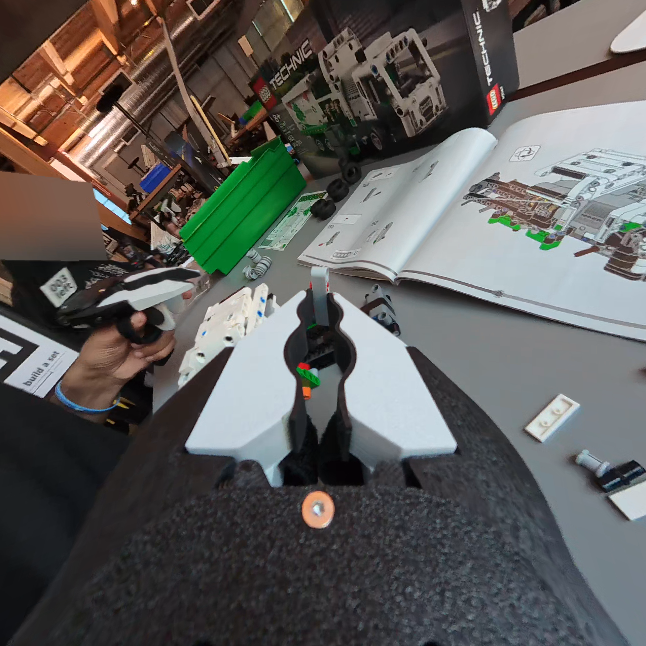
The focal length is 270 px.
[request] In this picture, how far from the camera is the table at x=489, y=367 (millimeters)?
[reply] 158 millimeters
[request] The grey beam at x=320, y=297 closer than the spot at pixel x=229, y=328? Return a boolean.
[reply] true
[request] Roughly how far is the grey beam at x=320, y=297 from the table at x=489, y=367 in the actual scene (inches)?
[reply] 4.2 inches
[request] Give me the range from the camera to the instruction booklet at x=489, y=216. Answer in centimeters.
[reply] 20.3 centimeters
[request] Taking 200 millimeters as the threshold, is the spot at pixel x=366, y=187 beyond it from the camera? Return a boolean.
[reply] true
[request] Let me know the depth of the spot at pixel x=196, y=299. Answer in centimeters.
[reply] 59.5 centimeters
